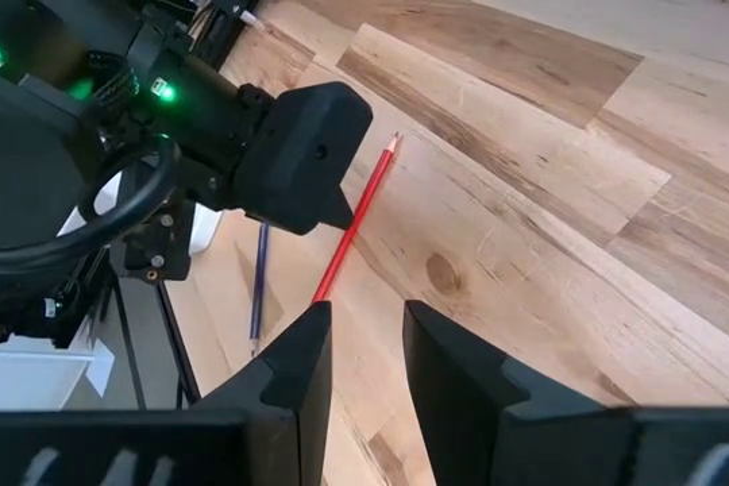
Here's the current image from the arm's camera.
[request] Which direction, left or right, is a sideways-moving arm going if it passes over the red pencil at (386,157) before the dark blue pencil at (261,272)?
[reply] left
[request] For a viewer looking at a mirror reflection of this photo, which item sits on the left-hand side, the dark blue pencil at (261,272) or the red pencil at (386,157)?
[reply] the red pencil
